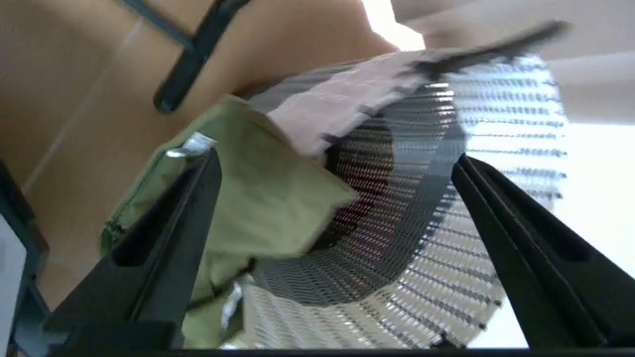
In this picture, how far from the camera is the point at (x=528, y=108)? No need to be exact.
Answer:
44 cm.
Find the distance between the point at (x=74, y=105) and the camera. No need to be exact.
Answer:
49 cm.
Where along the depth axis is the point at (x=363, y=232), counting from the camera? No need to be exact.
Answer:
63 cm.
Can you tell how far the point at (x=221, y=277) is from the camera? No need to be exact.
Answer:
21 cm.
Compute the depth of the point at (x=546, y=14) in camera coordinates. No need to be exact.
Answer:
58 cm.
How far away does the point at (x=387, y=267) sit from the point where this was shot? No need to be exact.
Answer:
53 cm.
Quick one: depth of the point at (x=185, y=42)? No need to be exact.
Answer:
55 cm.
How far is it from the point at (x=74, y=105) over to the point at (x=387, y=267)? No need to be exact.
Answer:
56 cm.
